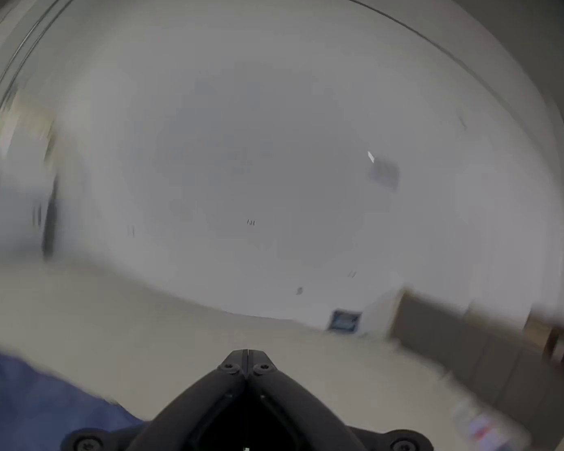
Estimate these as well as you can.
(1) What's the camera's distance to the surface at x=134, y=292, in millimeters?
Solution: About 1000 millimeters.
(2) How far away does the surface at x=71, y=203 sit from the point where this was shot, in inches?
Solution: About 40.8 inches.
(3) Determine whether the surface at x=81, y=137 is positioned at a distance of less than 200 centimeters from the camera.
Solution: Yes.
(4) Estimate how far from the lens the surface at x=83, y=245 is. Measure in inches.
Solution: About 40.8 inches.
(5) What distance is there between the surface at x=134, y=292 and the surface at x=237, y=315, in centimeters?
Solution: About 57.0 centimeters.
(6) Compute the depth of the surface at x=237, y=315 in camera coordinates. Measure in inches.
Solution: About 41.2 inches.
